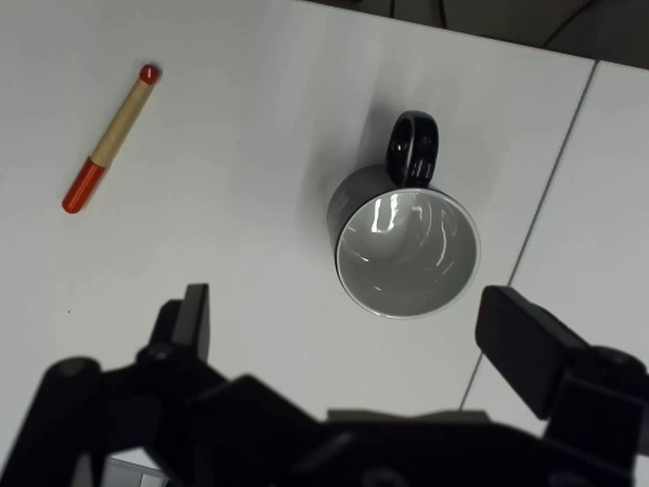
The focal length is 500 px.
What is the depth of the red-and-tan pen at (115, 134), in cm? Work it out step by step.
Physical size ≈ 13.6 cm
Edges: (68, 212), (157, 65)
Size in pixels = √((157 − 68)² + (212 − 65)²) = 172 px
Distance = focal length × physical size ÷ size in pixels = 500 × 13.6 ÷ 172 = 39.5 cm
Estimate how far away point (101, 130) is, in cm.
39.3
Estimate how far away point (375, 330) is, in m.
0.42
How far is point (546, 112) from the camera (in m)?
0.36
